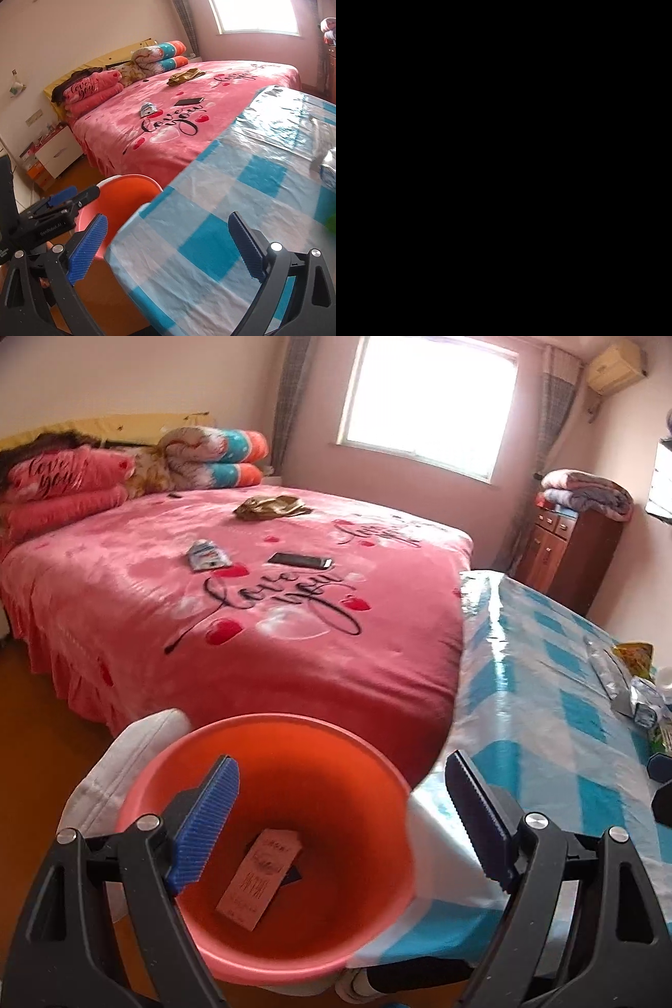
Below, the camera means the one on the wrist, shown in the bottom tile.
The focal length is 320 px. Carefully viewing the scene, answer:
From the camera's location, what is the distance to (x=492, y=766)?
0.173 meters

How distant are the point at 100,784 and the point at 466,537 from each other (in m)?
1.804

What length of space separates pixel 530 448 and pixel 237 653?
285.1 cm

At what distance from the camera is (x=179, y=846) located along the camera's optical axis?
0.211 feet

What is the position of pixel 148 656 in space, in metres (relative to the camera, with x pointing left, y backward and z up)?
(0.274, -0.407, 0.023)

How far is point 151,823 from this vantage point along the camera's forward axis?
6.7 centimetres

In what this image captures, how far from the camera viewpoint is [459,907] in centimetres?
11.4

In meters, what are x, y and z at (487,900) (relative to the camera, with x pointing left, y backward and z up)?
(-0.068, -0.104, -0.104)

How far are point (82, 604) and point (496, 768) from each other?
0.704 m

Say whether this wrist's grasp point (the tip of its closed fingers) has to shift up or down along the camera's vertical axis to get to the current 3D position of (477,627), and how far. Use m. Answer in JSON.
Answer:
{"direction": "up", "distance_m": 0.091}

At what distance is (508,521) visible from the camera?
85.76 inches

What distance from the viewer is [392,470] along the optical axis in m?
2.331

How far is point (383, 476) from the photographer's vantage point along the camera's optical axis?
2388 mm

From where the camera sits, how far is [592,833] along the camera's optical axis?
0.423 feet

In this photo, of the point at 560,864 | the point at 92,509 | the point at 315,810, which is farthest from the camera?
the point at 92,509

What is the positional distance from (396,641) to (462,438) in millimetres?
2702

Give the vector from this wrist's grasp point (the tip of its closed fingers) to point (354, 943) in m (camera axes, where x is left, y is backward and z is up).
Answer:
(-0.009, -0.020, -0.141)

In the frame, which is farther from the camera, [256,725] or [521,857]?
[256,725]

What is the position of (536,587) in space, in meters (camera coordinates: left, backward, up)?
(-1.234, -1.621, 0.521)

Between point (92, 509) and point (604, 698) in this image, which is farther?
point (92, 509)

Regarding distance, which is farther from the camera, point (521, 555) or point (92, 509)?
point (521, 555)

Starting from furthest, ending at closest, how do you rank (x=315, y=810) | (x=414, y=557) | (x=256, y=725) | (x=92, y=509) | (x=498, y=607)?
(x=92, y=509) > (x=414, y=557) > (x=498, y=607) > (x=315, y=810) > (x=256, y=725)

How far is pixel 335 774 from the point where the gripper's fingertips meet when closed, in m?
0.168

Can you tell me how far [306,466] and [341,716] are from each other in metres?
2.980

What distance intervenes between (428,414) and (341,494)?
1140 mm

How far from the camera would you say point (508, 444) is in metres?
1.812

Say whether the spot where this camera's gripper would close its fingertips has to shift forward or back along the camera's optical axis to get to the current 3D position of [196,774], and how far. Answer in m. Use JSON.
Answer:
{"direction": "forward", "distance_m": 0.102}
